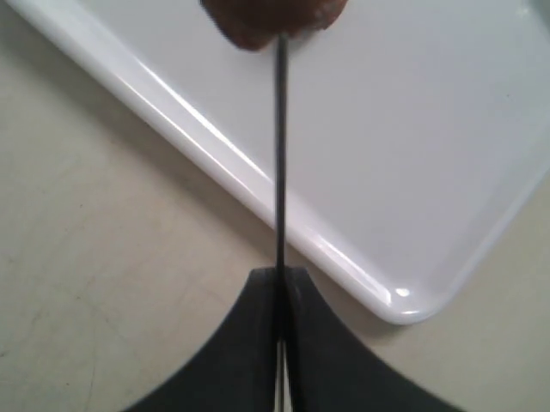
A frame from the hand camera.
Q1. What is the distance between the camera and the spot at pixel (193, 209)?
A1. About 7.3 inches.

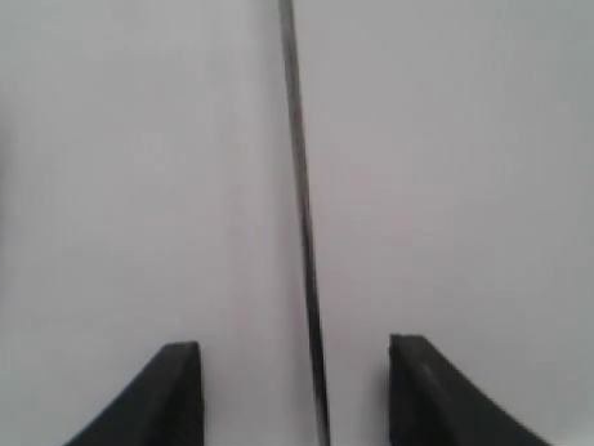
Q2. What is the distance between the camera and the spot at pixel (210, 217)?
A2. About 4.5 inches.

